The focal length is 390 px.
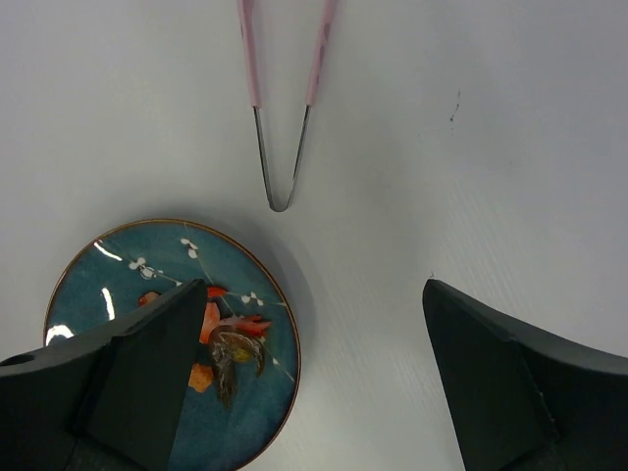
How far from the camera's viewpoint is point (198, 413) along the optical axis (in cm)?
32.2

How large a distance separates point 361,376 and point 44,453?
273mm

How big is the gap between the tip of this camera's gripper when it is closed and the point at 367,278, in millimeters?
165

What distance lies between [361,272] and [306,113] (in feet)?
0.437

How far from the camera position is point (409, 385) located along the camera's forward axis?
31.0 centimetres

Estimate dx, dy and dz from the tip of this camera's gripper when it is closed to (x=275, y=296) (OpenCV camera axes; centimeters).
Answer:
(-3.0, 2.3, 14.0)

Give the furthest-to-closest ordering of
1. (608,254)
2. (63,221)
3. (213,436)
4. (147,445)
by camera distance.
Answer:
(63,221), (213,436), (608,254), (147,445)

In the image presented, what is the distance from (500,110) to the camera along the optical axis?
288 mm

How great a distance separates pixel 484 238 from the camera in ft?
0.970

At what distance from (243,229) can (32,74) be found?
230mm

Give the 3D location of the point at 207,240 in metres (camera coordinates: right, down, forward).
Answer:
(-0.085, 0.001, 0.296)

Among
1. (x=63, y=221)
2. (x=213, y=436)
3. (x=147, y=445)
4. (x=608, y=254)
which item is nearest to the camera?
(x=147, y=445)

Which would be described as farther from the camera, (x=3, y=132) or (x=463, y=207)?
(x=3, y=132)

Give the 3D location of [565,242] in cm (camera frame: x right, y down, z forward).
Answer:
(18.8, 0.2, 28.8)

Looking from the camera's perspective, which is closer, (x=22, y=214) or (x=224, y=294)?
(x=224, y=294)

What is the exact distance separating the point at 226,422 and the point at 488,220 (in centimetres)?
26.5

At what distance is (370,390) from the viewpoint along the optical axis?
31.4 cm

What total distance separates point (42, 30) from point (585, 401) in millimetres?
436

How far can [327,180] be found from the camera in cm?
30.7

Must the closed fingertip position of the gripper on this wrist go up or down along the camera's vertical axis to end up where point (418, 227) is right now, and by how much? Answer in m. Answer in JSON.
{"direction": "up", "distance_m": 0.029}

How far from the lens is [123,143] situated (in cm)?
32.4

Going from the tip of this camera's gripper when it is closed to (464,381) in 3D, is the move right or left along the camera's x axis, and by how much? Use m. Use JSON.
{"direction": "right", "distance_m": 0.044}

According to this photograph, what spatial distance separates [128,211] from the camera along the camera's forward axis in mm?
328

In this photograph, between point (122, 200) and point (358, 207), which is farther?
point (122, 200)

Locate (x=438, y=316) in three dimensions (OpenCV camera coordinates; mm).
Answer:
(42, 27, 134)

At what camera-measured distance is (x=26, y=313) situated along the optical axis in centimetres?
34.6

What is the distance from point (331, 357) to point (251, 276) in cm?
9.5
